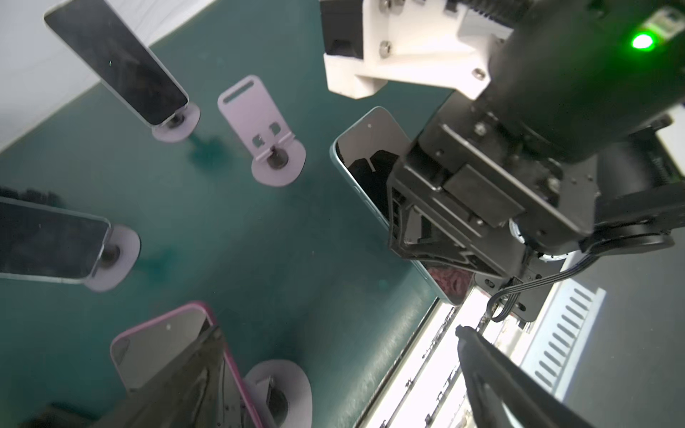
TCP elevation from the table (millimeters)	199
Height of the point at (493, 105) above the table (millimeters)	227
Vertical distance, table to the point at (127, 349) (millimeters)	129
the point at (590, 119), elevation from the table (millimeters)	237
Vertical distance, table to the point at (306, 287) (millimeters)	0
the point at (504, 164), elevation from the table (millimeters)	226
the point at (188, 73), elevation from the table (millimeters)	0
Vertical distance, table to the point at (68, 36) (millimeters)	152
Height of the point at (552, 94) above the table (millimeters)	239
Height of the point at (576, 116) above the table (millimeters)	237
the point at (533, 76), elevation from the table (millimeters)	241
